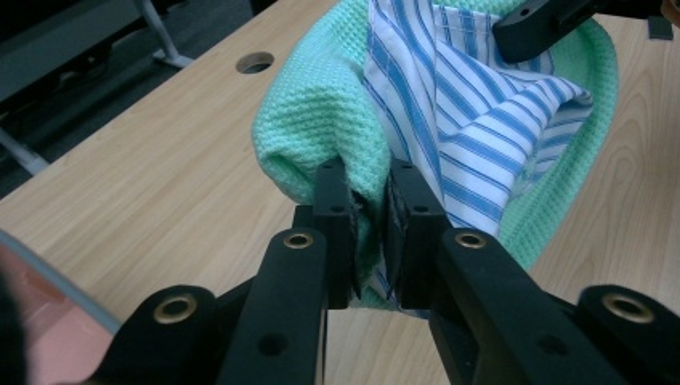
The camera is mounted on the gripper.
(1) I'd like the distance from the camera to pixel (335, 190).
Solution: Around 89 mm.
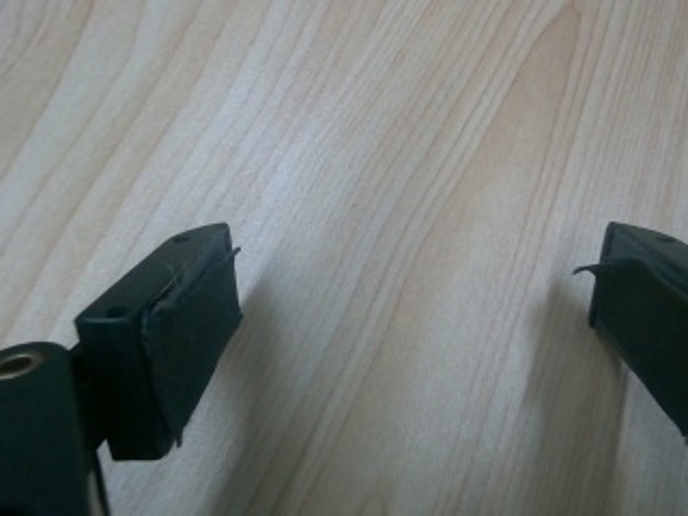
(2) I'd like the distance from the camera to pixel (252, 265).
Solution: Around 110 mm.
